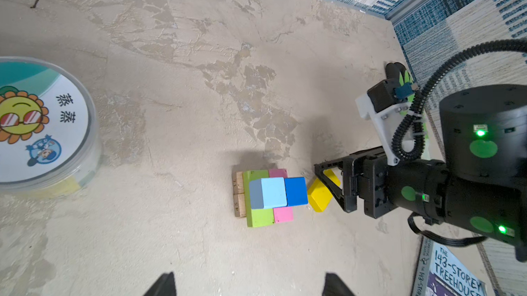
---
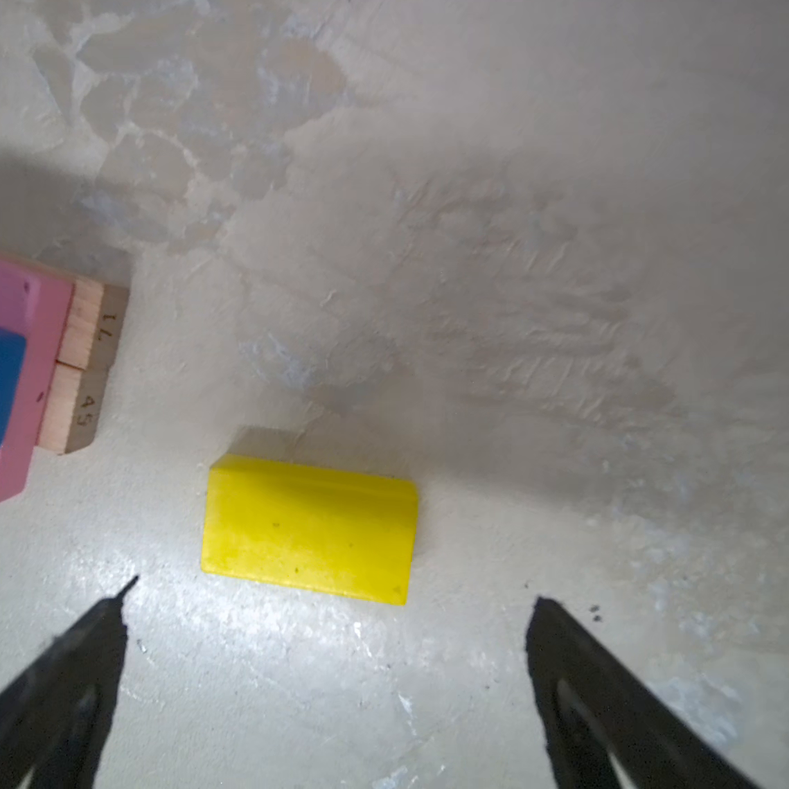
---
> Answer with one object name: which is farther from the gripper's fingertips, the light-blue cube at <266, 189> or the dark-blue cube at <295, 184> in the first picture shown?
the dark-blue cube
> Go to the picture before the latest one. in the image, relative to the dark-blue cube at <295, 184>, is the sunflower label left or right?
left
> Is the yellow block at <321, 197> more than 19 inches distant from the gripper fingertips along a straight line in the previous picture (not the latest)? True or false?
false
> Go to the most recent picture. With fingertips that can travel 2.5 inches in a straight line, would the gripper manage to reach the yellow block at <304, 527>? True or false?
true
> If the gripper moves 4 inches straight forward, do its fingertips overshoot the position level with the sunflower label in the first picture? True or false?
true
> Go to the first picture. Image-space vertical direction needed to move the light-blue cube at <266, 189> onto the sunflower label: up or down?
up
